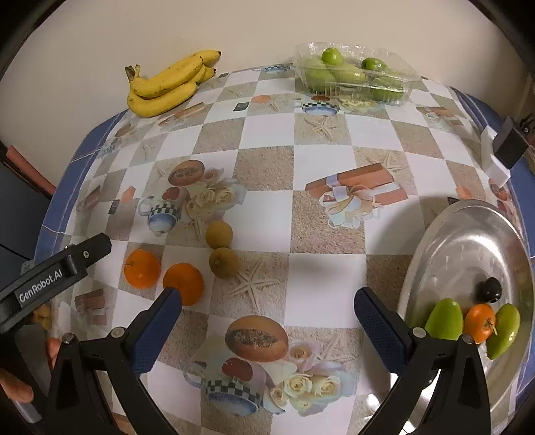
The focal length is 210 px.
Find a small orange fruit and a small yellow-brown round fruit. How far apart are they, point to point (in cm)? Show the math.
Small orange fruit: pixel (183, 277), depth ≈ 15.5 cm
Small yellow-brown round fruit: pixel (223, 260), depth ≈ 16.0 cm
Difference across the image ≈ 3.7 cm
Depth difference = 16.0 - 15.5 = 0.5 cm
Straight-line distance = √(difference across the image² + depth difference²) = √(3.7² + 0.5²) = 3.7 cm
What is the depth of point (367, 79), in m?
0.198
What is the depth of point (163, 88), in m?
0.282
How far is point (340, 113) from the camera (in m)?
0.228
